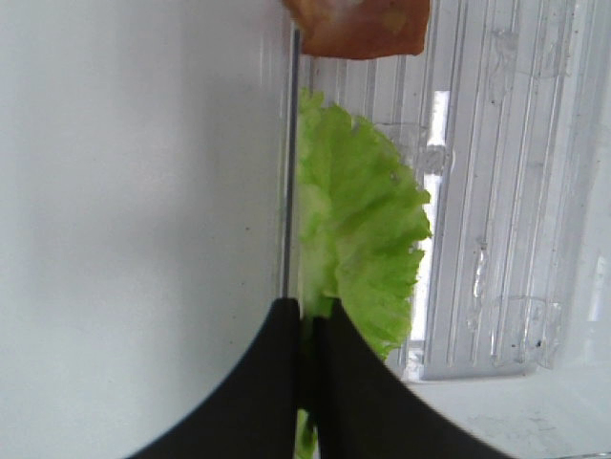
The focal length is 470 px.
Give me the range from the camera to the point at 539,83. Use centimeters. Looks like 18.6 centimeters.
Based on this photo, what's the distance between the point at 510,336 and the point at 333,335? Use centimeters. Straight line: 13.8 centimeters.
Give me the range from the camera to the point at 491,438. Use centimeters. It's about 21.1 centimeters away.
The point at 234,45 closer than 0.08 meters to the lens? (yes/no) no
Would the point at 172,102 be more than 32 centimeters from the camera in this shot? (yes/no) no
